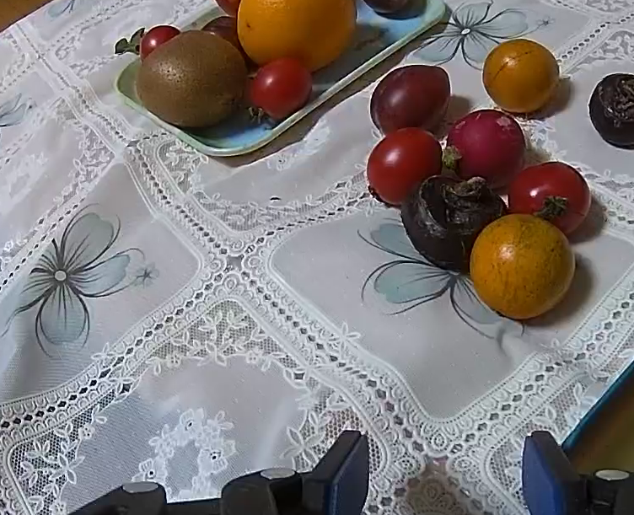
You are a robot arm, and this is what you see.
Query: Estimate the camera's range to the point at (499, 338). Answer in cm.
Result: 21.0 cm
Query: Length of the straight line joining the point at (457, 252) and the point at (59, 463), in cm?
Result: 17.6 cm
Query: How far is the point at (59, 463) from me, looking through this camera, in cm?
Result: 22.3 cm
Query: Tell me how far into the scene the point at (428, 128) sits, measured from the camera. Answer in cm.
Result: 29.5 cm
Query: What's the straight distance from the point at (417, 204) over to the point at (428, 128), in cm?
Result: 6.9 cm
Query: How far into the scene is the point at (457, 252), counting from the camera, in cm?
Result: 23.2 cm
